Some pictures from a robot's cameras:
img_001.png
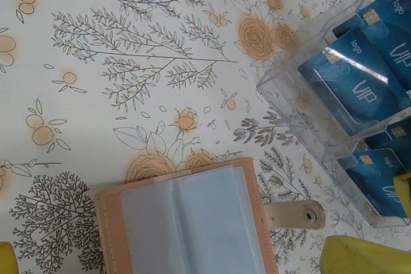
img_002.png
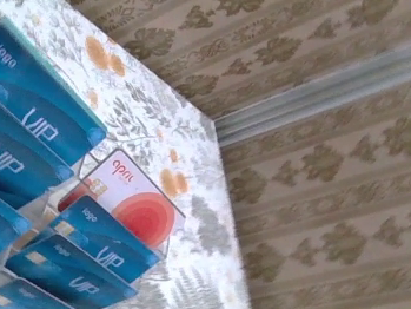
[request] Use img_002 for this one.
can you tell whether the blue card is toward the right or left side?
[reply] Left
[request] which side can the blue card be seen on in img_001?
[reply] Right
